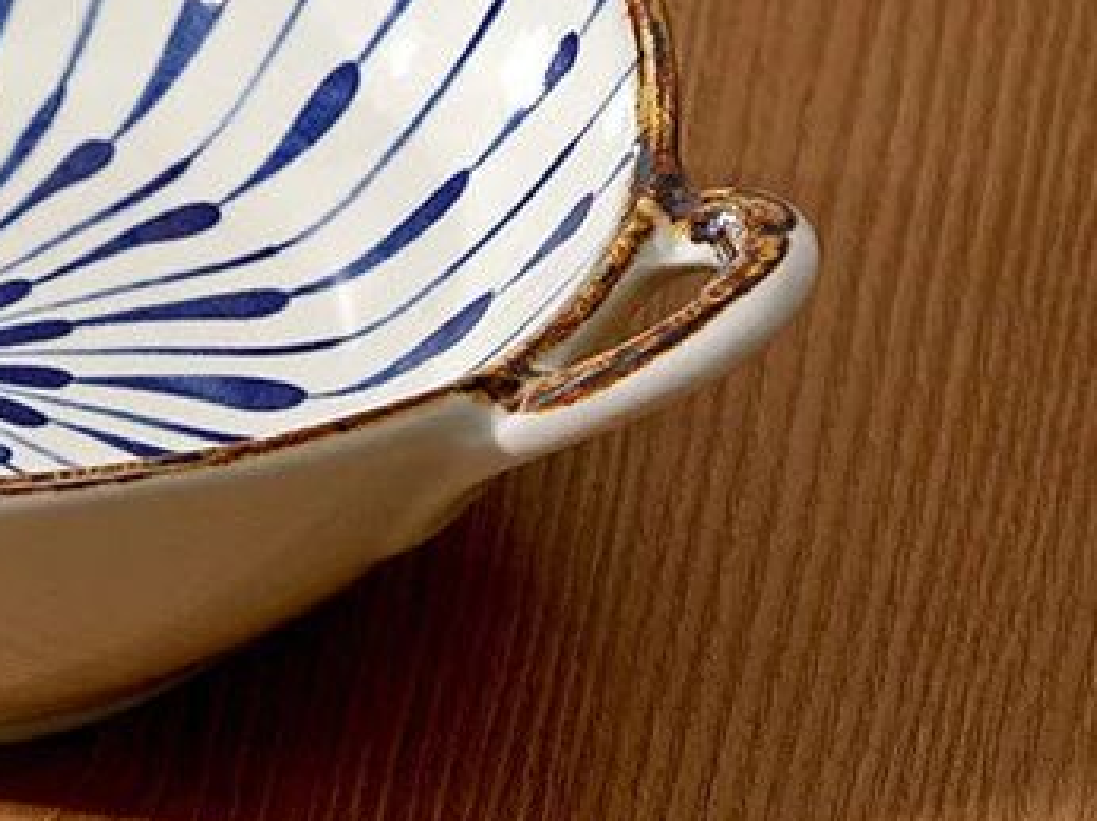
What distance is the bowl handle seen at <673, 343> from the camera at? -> 715 millimetres
